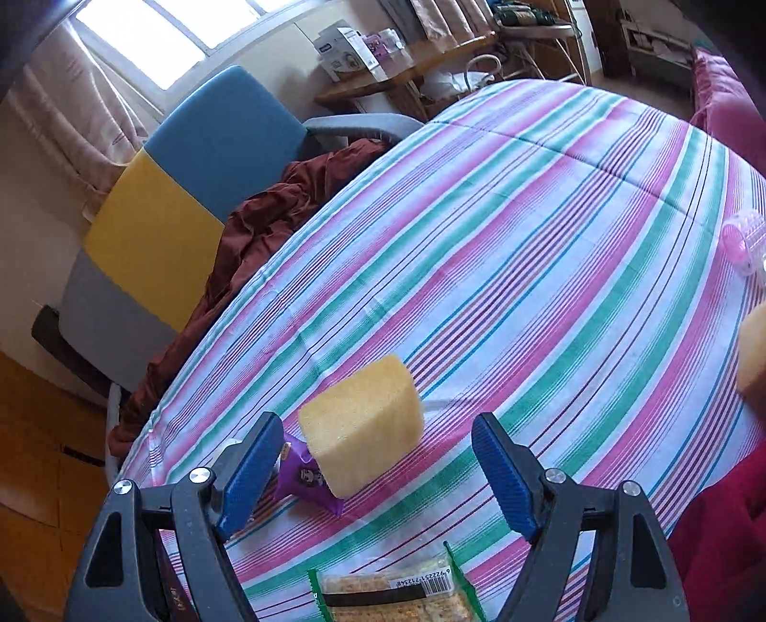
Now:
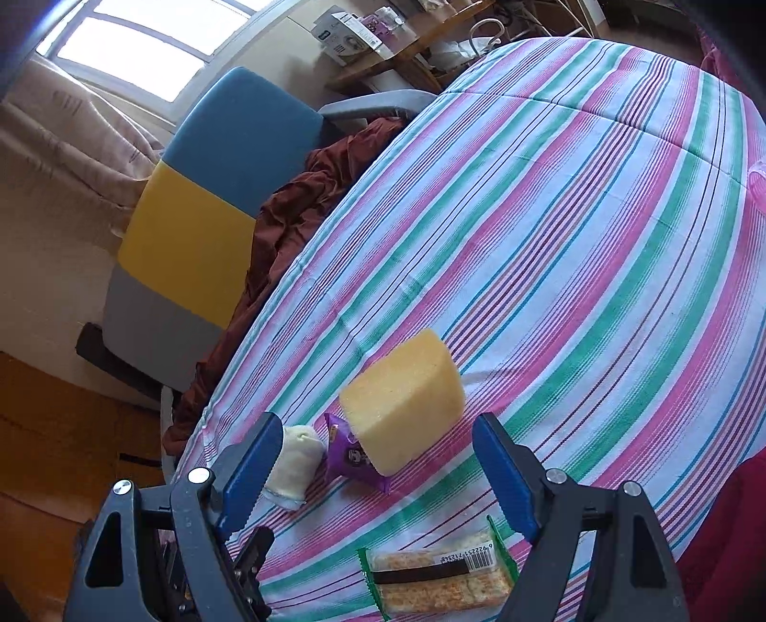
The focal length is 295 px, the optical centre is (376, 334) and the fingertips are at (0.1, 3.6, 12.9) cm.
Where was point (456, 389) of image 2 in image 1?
[417, 414]
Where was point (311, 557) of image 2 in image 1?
[257, 576]
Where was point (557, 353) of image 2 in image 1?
[518, 386]
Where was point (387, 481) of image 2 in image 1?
[339, 503]
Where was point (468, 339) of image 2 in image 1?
[429, 368]
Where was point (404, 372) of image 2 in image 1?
[368, 393]
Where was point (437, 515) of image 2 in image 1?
[390, 539]
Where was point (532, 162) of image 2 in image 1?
[509, 200]
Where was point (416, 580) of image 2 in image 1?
[370, 604]
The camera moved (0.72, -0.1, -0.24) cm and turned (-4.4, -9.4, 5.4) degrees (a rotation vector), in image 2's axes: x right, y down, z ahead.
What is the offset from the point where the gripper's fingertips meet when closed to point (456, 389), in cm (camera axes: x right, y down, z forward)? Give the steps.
In image 1: (417, 414)
Lens distortion: too large to triangulate
Depth ≈ 16.0 cm
Right of the camera ≈ 4.5 cm
Down from the camera ≈ 3.1 cm
From the fingertips = (right, down, depth) - fingertips = (4.5, 3.1, 16.0) - (0.1, 3.6, 12.9) = (4.4, -0.5, 3.1) cm
If I closed now, would that point be between the fingertips? no
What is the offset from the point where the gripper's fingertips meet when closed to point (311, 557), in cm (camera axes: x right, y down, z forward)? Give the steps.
In image 1: (257, 576)
Lens distortion: too large to triangulate
Depth ≈ 21.2 cm
Right of the camera ≈ -6.0 cm
Down from the camera ≈ 20.8 cm
From the fingertips = (right, down, depth) - fingertips = (-6.0, 20.8, 21.2) - (0.1, 3.6, 12.9) = (-6.1, 17.2, 8.3) cm
If I closed now, would that point be between the fingertips? no
